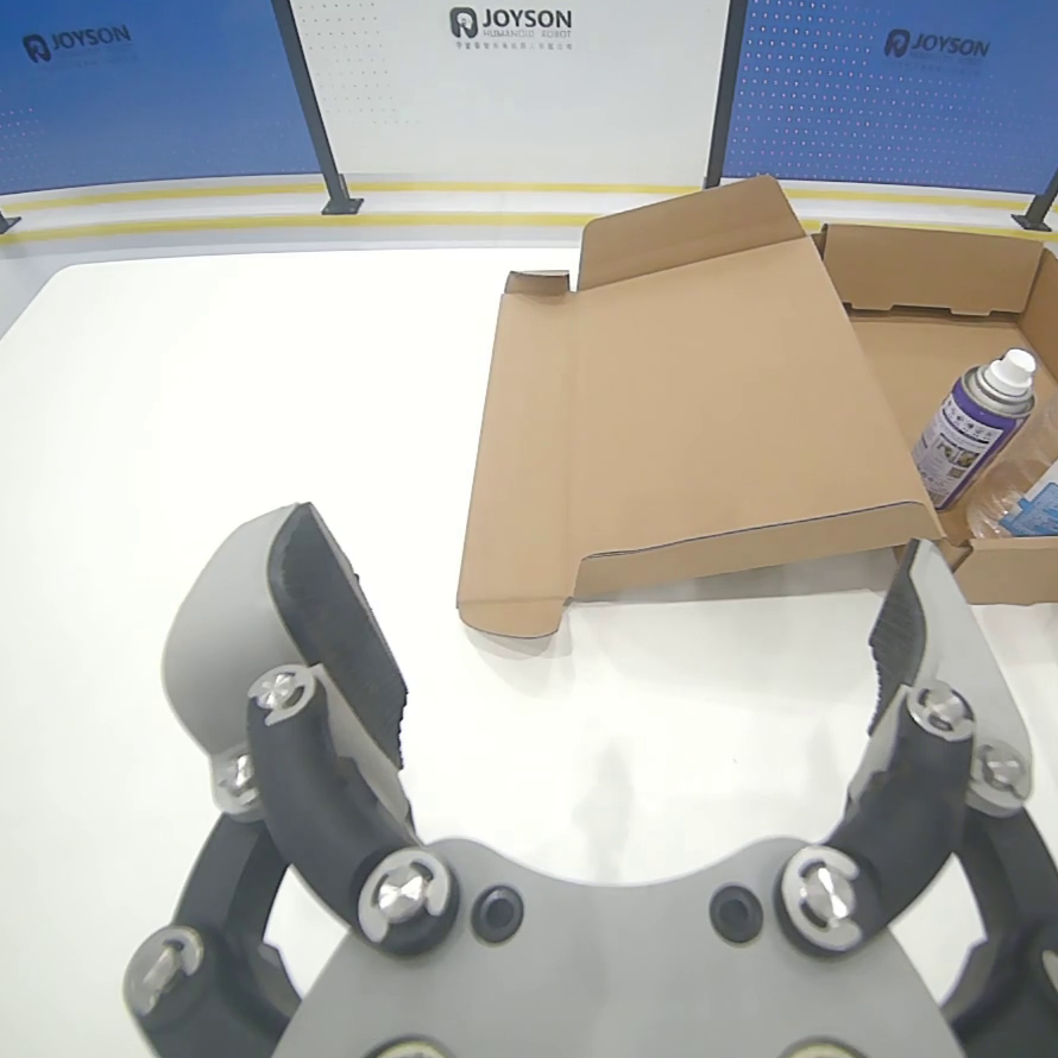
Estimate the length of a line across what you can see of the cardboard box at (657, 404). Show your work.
Physical span: about 26.6 cm
Opposite edges: (479, 449), (860, 354)
Apparent span = sqrt((860 - 479)^2 + (449 - 354)^2) = 393 px
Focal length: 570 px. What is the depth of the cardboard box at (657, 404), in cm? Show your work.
Distance from the camera = focal length * physical span / apparent span = 570 * 26.6 / 393 = 38.6 cm
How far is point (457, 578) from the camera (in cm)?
33.6
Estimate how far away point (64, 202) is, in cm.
213.7
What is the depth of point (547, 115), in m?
1.997
